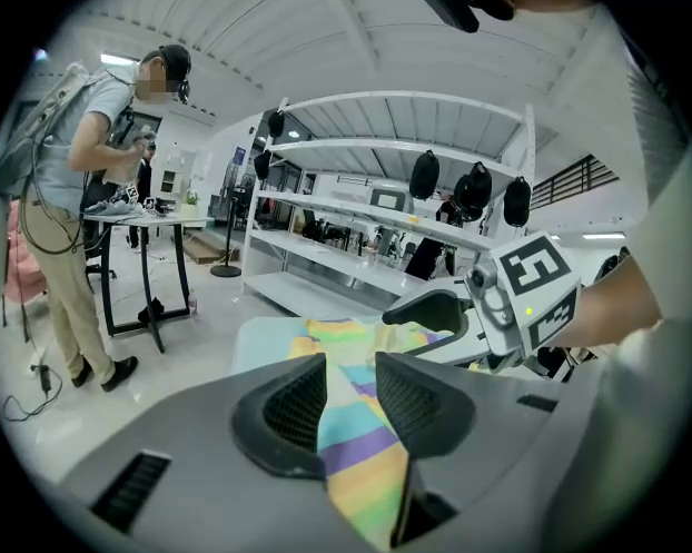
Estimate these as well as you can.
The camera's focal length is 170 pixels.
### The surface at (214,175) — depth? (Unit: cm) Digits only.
289

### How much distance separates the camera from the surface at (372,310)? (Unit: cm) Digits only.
158

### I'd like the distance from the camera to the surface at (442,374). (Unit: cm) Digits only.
7

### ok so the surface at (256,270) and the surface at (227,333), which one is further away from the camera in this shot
surface at (256,270)

